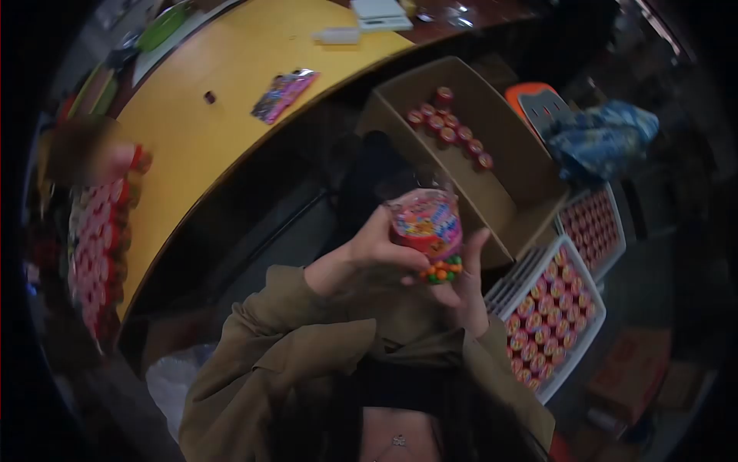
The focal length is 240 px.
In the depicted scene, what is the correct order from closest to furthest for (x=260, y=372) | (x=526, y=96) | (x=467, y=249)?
(x=260, y=372)
(x=467, y=249)
(x=526, y=96)

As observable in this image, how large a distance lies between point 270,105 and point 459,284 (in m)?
0.477

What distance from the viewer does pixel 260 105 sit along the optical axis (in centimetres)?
39.4

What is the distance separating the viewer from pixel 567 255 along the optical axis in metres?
0.571

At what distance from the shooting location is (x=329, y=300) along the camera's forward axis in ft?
1.110

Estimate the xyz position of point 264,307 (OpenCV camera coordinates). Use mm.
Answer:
(-172, 111, 293)

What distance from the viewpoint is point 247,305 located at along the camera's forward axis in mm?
304

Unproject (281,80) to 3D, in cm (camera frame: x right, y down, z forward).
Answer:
(-22.8, -32.7, 40.6)

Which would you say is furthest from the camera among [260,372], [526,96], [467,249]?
[526,96]

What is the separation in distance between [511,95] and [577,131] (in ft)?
1.110

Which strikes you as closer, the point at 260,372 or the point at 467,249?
the point at 260,372

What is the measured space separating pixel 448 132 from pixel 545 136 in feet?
1.272

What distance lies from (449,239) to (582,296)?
0.720 m

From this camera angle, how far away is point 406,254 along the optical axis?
0.220m

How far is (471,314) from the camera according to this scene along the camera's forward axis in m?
0.296

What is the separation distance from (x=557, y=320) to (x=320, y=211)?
97.8 centimetres

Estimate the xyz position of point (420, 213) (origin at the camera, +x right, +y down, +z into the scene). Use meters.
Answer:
(0.030, -0.014, 0.195)

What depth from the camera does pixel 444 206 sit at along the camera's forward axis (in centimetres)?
19.8

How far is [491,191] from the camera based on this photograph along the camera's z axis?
88.8cm

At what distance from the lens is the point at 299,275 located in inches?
12.01

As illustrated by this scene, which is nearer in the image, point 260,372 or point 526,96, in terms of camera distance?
point 260,372

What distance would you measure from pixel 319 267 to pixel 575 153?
0.718m
